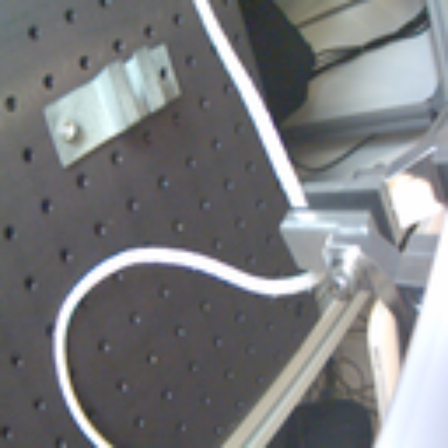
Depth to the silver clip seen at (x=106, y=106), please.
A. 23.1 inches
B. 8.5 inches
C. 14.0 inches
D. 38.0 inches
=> B
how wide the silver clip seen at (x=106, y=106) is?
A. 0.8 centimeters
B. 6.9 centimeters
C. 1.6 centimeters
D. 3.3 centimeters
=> D
